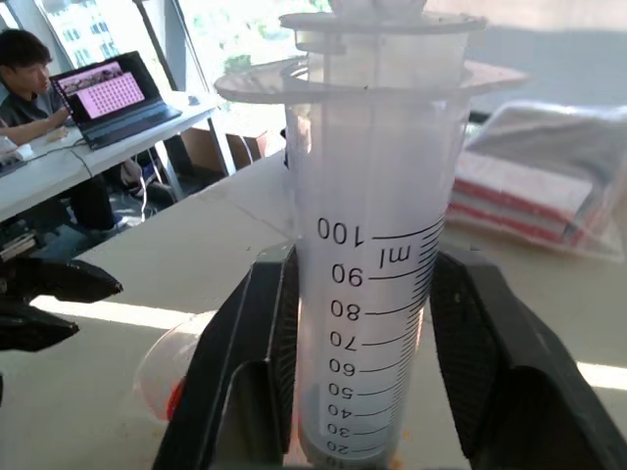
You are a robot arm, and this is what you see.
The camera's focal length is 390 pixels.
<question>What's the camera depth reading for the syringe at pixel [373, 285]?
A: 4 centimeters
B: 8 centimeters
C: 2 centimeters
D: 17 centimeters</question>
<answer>B</answer>
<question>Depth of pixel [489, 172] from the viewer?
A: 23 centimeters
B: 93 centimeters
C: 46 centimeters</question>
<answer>C</answer>
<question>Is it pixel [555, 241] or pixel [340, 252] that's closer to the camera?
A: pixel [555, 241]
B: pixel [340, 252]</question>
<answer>B</answer>
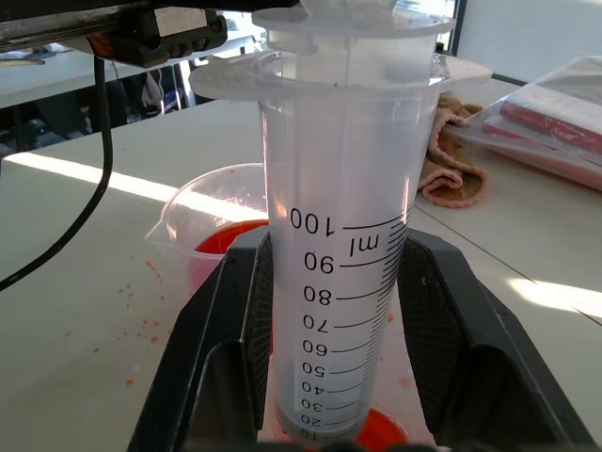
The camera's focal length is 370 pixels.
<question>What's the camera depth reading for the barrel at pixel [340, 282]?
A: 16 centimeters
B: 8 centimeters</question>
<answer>B</answer>
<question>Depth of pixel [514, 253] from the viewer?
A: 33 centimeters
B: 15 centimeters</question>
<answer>A</answer>
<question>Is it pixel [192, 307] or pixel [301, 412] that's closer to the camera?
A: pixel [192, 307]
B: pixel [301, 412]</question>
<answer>A</answer>
